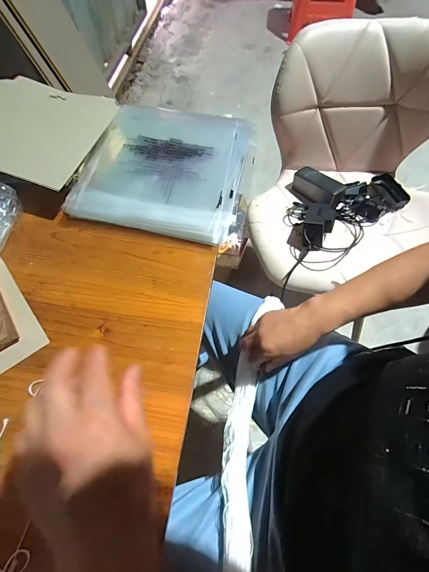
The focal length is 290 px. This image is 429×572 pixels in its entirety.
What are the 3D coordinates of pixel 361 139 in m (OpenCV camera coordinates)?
(0.379, -0.376, 0.748)

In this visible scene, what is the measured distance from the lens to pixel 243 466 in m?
0.395

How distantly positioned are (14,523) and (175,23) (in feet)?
9.667

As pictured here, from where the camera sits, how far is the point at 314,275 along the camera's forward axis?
0.655 meters

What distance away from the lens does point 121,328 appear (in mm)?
327

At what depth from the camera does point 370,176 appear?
2.609 feet

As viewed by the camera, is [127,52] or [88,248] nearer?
[88,248]

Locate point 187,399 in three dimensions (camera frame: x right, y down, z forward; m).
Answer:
(-0.027, 0.116, 0.296)

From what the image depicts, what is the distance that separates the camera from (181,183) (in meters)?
0.398

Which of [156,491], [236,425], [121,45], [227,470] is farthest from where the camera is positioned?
[121,45]

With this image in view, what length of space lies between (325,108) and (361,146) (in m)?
0.146

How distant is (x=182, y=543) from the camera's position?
319 millimetres

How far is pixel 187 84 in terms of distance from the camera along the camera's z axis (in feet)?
5.930

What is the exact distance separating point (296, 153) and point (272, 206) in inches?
6.85

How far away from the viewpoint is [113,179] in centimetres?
39.9

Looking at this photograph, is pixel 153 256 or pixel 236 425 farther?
pixel 236 425

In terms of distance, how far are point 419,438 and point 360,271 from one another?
19.02 inches

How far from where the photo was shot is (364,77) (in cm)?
66.5

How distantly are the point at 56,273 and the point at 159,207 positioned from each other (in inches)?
5.90

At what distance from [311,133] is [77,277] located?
2.238ft

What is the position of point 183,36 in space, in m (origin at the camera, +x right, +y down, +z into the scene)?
(-0.226, -1.813, 2.111)

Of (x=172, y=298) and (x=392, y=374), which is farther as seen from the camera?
(x=172, y=298)

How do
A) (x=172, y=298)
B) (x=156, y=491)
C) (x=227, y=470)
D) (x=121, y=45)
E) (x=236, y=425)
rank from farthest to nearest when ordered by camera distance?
(x=121, y=45), (x=236, y=425), (x=227, y=470), (x=172, y=298), (x=156, y=491)
